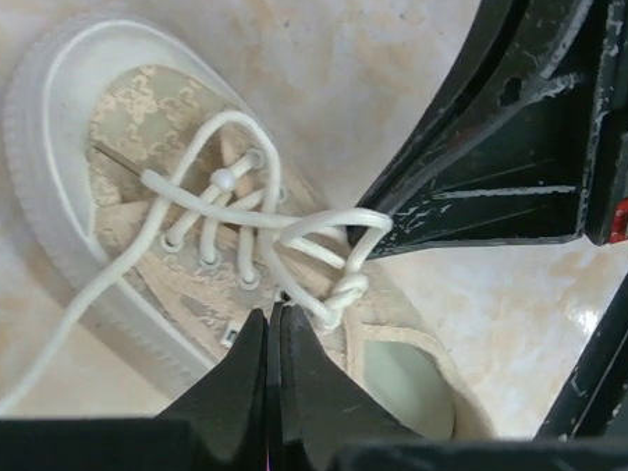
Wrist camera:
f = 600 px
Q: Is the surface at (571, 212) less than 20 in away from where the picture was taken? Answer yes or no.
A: Yes.
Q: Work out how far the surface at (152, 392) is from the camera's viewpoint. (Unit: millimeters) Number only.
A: 256
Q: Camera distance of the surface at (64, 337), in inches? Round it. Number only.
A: 10
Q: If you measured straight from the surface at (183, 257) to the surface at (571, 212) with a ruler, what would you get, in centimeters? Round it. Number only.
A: 14
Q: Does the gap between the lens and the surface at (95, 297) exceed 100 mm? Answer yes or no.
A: Yes.
